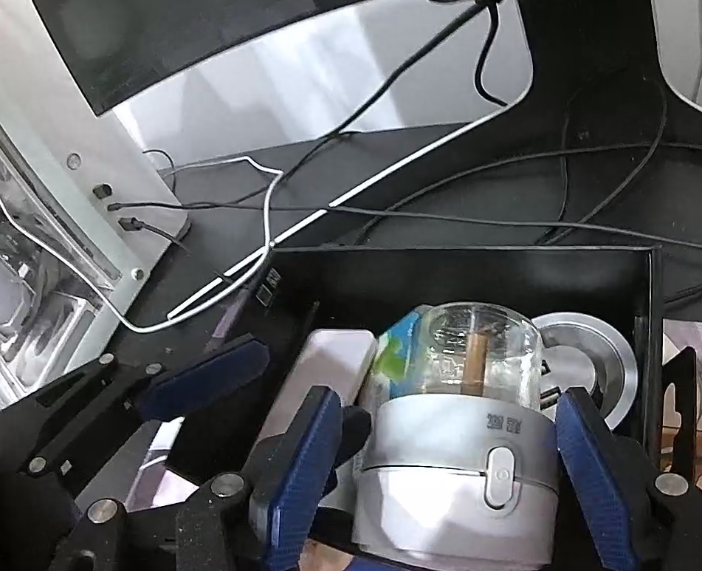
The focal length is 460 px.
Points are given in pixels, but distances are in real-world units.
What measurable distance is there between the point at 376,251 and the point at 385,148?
0.793 feet

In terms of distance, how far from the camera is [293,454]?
92mm

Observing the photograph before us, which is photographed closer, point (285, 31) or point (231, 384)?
point (231, 384)

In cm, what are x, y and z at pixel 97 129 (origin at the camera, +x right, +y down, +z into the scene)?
(-25.3, -14.4, 37.0)

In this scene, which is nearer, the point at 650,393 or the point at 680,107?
the point at 650,393

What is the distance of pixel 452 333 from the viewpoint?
5.22 inches

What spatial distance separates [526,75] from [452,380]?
45.3cm

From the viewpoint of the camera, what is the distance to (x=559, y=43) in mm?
247

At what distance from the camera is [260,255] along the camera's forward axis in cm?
34.4

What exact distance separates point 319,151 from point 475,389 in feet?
1.27

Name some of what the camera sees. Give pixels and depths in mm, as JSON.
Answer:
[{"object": "grinder", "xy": [464, 475], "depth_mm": 98}]

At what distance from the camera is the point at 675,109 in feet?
0.76

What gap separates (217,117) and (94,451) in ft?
2.46

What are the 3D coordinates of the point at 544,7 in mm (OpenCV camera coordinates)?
(114, -181, 231)

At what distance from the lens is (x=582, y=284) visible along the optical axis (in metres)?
0.16

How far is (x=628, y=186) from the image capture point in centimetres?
24.5

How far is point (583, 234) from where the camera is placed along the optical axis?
240 millimetres

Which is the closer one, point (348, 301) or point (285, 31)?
point (348, 301)
